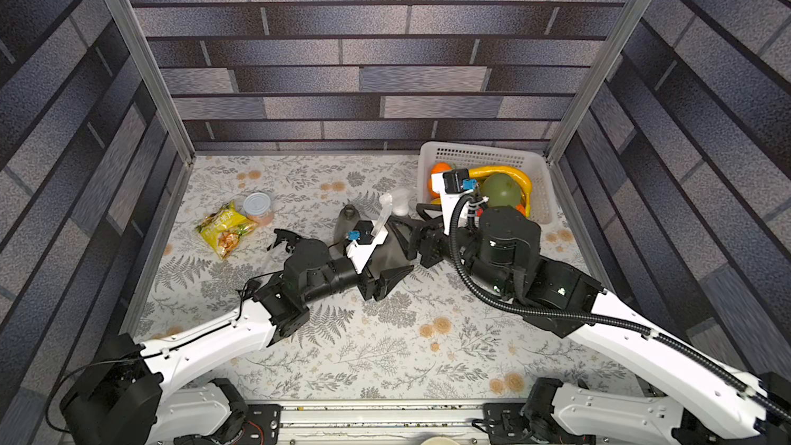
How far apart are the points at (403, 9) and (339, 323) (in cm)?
76.7
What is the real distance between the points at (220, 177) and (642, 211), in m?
1.125
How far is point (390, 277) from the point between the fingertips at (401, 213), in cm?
11.0
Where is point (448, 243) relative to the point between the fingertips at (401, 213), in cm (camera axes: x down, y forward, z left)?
3.8, -9.2, -5.6
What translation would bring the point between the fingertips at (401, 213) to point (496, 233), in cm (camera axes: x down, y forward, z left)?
1.3, -18.7, -8.9
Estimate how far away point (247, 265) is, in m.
0.986
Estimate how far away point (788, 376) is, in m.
0.596
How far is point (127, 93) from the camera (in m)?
0.950
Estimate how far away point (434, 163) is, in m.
1.140
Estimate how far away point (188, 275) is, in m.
0.969
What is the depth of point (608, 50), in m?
0.969
